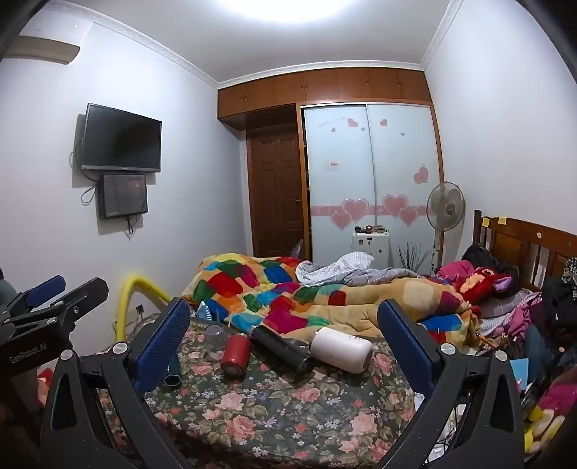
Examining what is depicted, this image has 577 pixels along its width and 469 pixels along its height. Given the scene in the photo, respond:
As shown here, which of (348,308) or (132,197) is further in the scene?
(132,197)

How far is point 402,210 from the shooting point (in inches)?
80.39

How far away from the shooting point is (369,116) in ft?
6.442

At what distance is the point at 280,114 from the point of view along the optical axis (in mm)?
2453

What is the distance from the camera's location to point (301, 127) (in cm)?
216.1

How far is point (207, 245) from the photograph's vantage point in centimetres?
230.6

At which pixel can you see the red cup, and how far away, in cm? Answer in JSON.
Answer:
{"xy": [236, 355], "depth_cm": 46.0}

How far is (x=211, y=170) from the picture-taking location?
2.361m

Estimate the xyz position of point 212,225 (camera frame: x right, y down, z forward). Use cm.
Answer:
(-76.5, -15.1, 241.0)

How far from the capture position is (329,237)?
233.5cm

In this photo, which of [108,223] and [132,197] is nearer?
[108,223]

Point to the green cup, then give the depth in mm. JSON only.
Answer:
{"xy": [173, 373], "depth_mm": 398}

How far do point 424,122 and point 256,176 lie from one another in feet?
7.606

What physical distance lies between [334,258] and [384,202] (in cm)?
79.9

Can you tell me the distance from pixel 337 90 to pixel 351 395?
2551 millimetres

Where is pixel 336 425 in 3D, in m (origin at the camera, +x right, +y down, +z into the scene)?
(0.101, 0.342, 0.294)

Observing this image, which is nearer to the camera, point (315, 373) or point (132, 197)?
point (315, 373)

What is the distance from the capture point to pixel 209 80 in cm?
207.1

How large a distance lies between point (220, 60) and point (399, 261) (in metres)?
2.859
